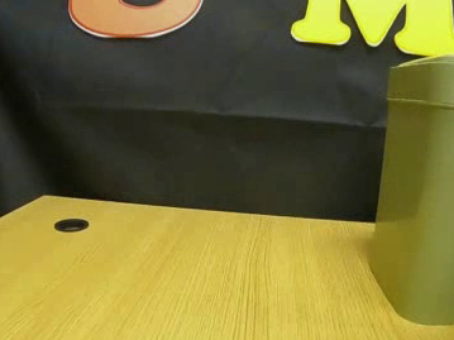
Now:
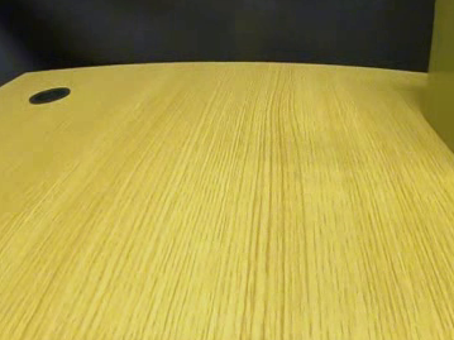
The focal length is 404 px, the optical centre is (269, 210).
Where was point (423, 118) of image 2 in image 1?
[366, 264]
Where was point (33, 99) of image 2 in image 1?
[55, 226]
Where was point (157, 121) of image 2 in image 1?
[162, 262]
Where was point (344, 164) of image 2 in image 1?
[299, 305]
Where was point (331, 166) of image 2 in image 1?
[290, 306]
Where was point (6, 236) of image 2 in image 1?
[55, 339]
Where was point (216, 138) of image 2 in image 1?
[207, 281]
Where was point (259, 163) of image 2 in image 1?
[238, 303]
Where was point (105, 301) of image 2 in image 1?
out of view
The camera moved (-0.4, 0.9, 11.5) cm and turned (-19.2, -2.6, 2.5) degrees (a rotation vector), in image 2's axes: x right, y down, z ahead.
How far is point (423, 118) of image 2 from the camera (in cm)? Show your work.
Match in image 1: (366, 264)
Lens distortion: too large to triangulate
Depth ~ 36.7 cm
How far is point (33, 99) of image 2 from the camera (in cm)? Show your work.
Match in image 1: (55, 226)
Lens distortion: too large to triangulate
Depth ~ 41.1 cm
